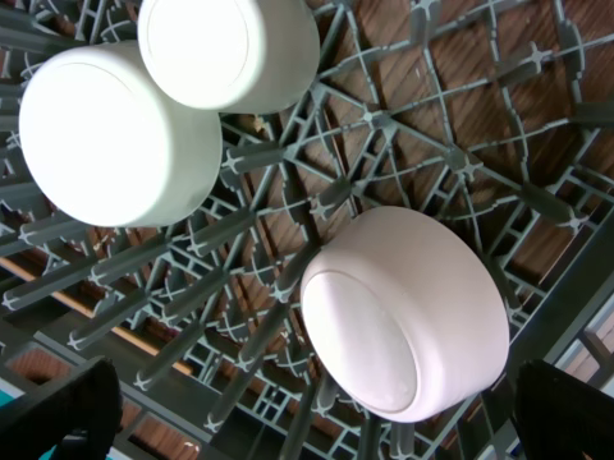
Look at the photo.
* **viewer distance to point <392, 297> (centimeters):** 19
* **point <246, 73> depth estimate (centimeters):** 17
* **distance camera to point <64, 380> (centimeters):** 8
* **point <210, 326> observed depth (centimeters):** 34
